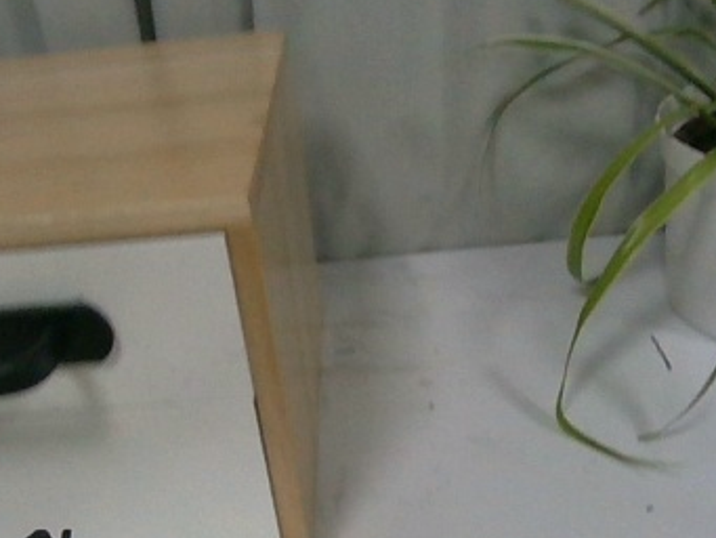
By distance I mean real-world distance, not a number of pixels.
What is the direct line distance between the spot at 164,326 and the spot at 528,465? 247 mm.
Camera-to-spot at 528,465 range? 480 mm.
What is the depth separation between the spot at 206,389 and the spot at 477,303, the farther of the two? 288 mm.
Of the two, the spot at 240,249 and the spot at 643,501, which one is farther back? The spot at 643,501.
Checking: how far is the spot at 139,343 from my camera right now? 335 mm.
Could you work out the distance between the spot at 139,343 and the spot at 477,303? 349 mm.
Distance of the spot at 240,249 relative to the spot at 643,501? 273 mm.
